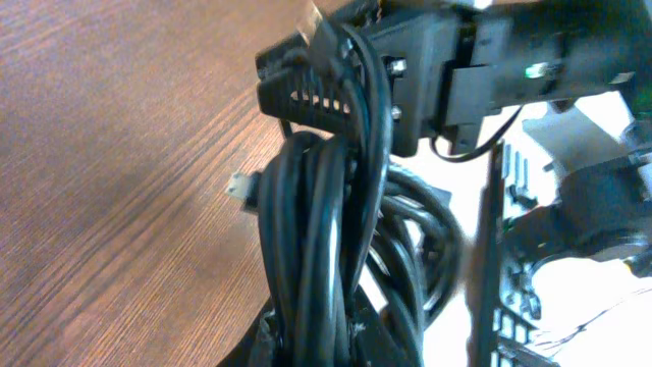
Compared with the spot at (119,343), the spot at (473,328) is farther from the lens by 15 centimeters.
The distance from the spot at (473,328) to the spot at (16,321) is 39 centimeters.
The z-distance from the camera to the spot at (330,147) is 8 centimeters.
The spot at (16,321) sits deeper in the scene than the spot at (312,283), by 13 centimeters.
